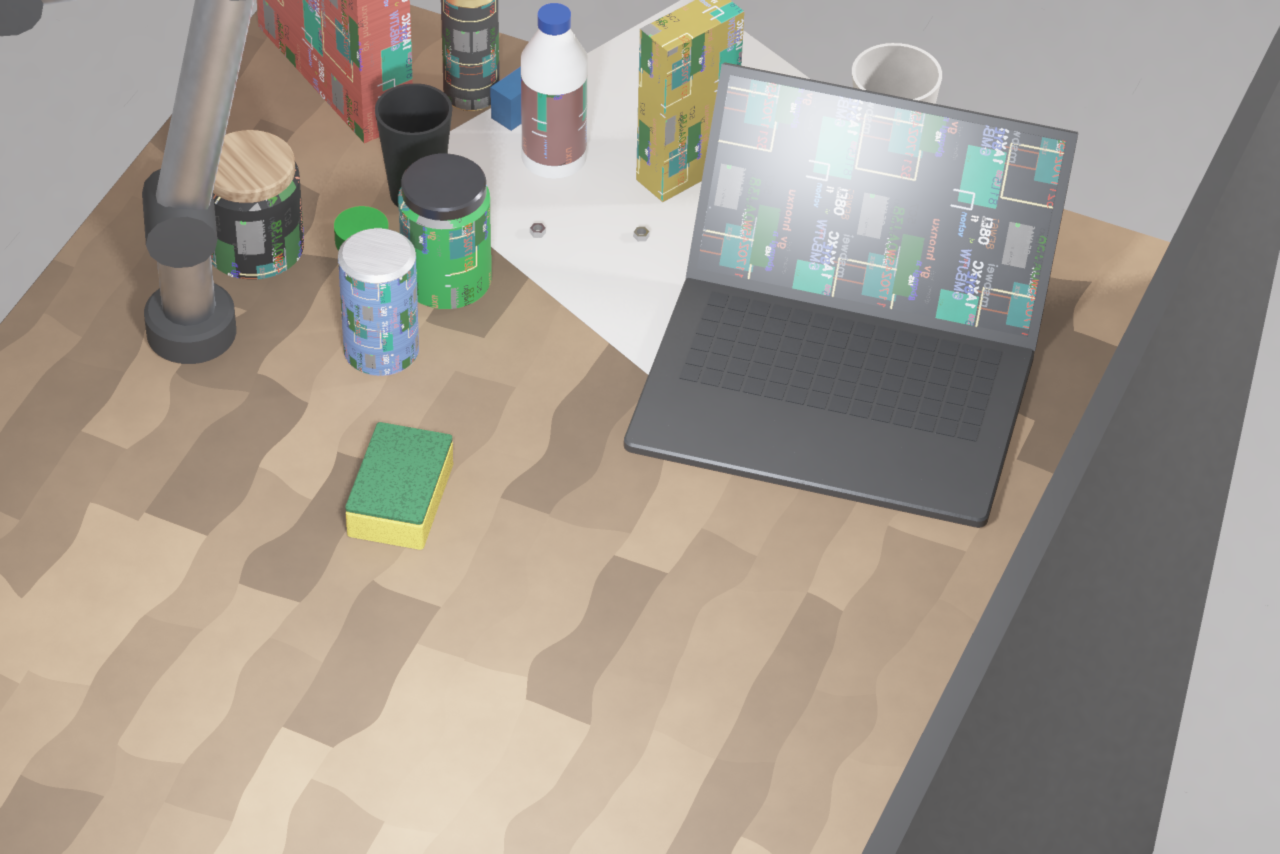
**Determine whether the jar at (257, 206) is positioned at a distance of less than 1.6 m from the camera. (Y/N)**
N

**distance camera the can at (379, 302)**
Roughly 3.0 m

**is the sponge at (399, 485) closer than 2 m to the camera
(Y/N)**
N

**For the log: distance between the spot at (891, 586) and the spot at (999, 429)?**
Roughly 0.2 m

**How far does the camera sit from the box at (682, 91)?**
Roughly 3.2 m

